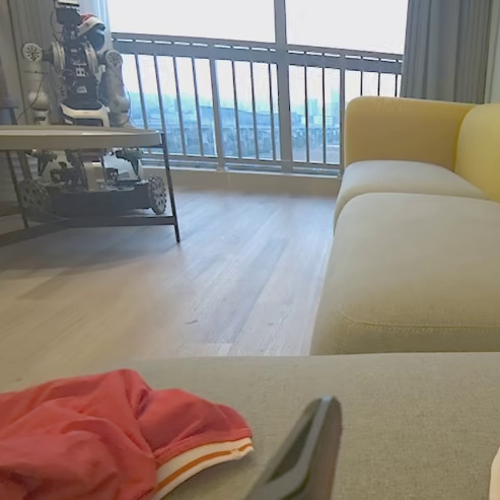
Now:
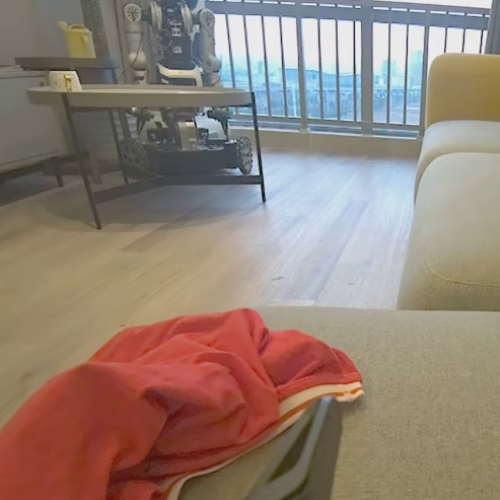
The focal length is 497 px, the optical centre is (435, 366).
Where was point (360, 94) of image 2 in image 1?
[278, 134]
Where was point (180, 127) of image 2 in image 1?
[86, 167]
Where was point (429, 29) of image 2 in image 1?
[344, 73]
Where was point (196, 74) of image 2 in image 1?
[102, 114]
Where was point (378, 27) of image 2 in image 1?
[294, 70]
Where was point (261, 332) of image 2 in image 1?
[139, 393]
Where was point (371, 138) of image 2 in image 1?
[291, 176]
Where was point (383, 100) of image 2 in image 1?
[303, 139]
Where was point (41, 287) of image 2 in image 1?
out of view
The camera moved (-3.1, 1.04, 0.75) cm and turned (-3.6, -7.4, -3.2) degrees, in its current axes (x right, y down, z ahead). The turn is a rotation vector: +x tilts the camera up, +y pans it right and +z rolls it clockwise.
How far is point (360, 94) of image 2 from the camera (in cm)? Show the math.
Match in image 1: (278, 134)
Lens distortion: small
Without the rotation = (278, 134) rotated by (3.6, 7.4, 3.2) degrees = (356, 96)
Parallax in x = 356 - 360 = -4 px, too small to triangulate
Depth by eye ~ 365.2 cm
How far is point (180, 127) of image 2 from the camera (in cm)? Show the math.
Match in image 1: (86, 167)
Lens distortion: too large to triangulate
Depth by eye ~ 261.2 cm
